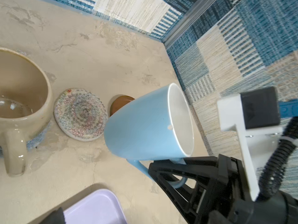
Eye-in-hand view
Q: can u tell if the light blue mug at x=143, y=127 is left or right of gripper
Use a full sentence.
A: To bring the tool in line with the light blue mug at x=143, y=127, nudge it right.
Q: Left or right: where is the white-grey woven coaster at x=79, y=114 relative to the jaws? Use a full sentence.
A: Relative to the end effector, the white-grey woven coaster at x=79, y=114 falls on the left.
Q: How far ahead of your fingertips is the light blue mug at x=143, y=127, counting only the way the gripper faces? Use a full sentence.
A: The forward offset of the light blue mug at x=143, y=127 from the gripper's fingertips along the gripper's pointing direction is 90 mm.
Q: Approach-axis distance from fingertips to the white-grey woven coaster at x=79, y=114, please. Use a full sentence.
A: Depth-wise, along the approach, the white-grey woven coaster at x=79, y=114 lies in front of the fingers by 225 mm.
